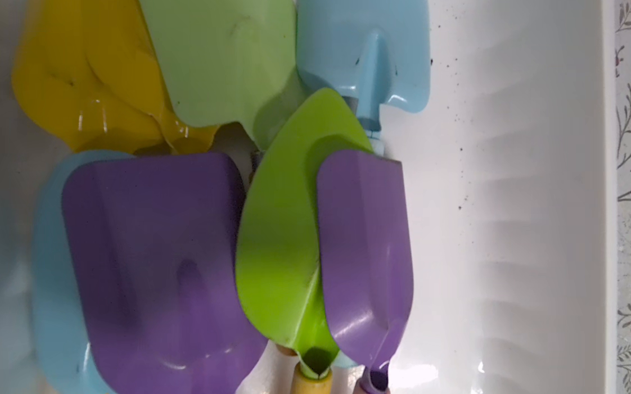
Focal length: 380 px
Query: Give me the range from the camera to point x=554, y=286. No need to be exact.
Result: about 17 centimeters
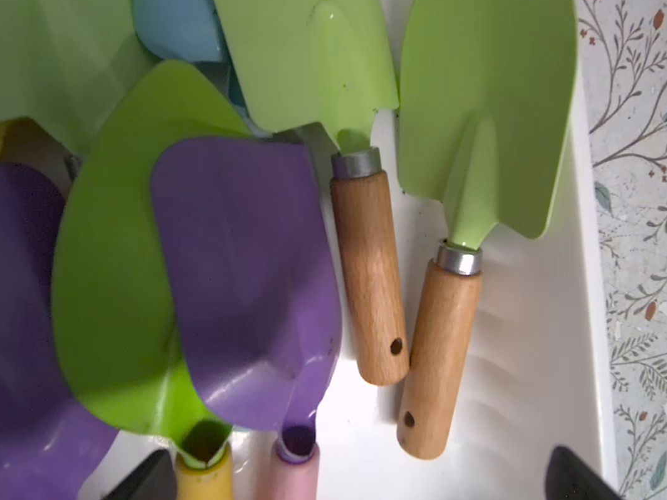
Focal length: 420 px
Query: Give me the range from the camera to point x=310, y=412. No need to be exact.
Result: about 15 centimeters
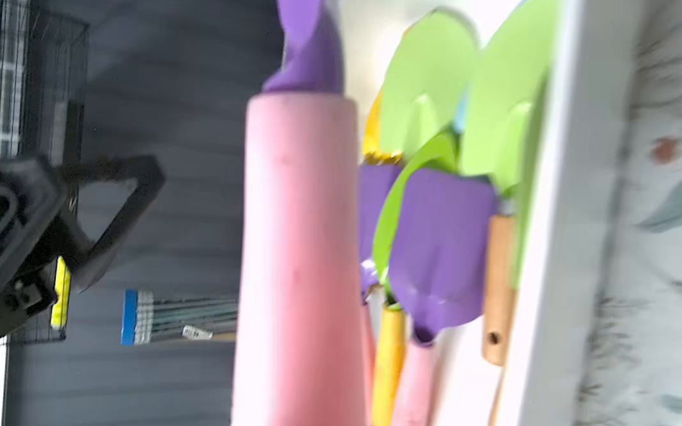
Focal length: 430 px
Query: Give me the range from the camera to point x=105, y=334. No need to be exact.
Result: about 66 centimeters
